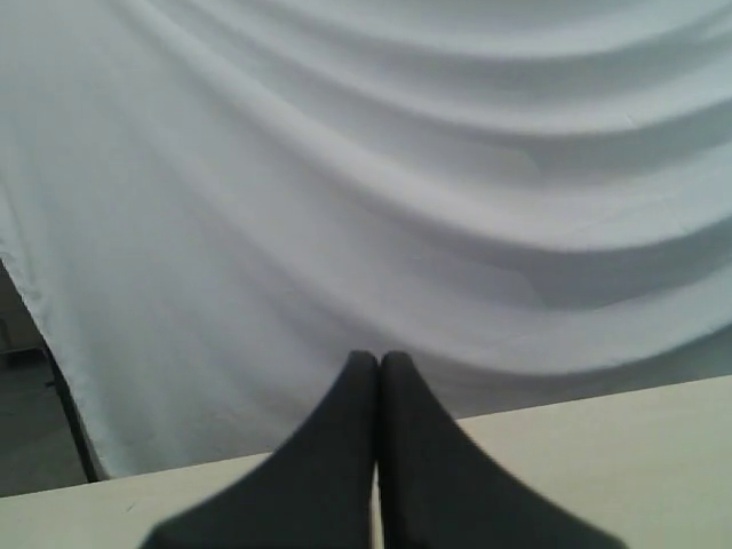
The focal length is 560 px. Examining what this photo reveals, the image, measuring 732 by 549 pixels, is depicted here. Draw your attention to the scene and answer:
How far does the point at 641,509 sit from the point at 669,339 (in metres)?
0.840

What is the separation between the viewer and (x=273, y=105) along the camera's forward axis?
1.188 metres

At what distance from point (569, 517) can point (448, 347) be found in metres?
1.278

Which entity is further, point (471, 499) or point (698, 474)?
point (698, 474)

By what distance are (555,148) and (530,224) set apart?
168 millimetres

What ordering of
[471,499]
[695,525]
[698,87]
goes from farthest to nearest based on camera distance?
[698,87] > [695,525] > [471,499]

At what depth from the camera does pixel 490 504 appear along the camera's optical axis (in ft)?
0.209

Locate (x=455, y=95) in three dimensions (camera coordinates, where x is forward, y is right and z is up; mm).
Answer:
(1151, 186, 323)

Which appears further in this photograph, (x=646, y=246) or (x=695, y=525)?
(x=646, y=246)

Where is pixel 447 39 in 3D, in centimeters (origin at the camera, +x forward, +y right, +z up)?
(110.5, 16.2, 41.9)

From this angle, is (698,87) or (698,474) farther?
(698,87)

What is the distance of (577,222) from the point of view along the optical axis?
1.220m

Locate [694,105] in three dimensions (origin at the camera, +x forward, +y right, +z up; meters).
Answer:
(1.131, 0.656, 0.295)

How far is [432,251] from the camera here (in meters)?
1.256

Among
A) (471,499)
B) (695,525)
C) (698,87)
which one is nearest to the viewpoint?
(471,499)

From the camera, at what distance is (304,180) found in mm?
1232

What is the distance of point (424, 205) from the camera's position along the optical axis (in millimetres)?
1214

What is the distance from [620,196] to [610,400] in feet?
1.967

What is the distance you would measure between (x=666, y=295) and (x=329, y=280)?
2.450ft

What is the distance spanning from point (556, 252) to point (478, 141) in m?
0.297

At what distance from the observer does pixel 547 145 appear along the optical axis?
1177mm

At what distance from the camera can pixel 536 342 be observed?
1297 millimetres

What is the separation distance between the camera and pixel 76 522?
0.732 meters
